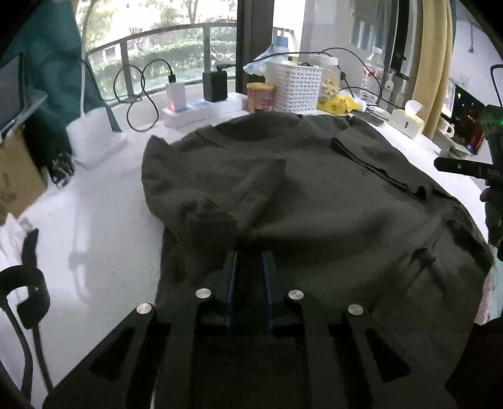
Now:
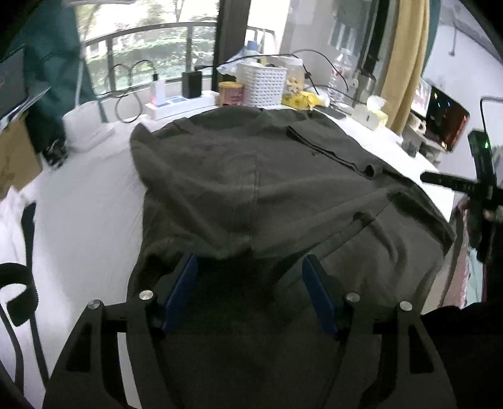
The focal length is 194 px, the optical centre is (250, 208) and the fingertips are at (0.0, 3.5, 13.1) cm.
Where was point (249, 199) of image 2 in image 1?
[296, 236]
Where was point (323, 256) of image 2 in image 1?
[384, 314]
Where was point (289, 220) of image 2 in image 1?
[344, 264]
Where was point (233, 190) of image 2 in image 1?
[276, 222]
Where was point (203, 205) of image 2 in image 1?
[240, 242]
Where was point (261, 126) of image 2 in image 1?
[301, 138]
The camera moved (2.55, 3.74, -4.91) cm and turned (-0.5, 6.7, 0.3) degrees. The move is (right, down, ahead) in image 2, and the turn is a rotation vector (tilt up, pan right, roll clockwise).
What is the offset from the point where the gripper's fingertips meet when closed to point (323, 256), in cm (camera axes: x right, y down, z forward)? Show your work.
Same point in image 1: (384, 314)
Lens distortion: too large to triangulate
Estimated depth ~ 17.4 cm
Right of the camera ~ 7.1 cm
Down from the camera ~ 4.7 cm
From the fingertips = (right, down, depth) - fingertips = (7.1, 4.7, 17.4) - (0.0, 3.5, 13.1) = (7.1, 1.2, 4.3) cm
Between the fingers? no
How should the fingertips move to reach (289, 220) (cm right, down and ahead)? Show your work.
Same point in image 1: (344, 264)
Lens distortion: too large to triangulate
Estimated depth ~ 19.6 cm
Right of the camera = (x - centre x) * depth / focal length = (289 - 250) * 19.6 / 194 = 3.9 cm
Down from the camera = (y - centre y) * depth / focal length = (220 - 208) * 19.6 / 194 = 1.2 cm
From the fingertips = (right, down, depth) - fingertips = (3.9, 1.2, 19.6) - (0.0, 3.5, 13.1) = (3.9, -2.3, 6.5) cm
Between the fingers? no
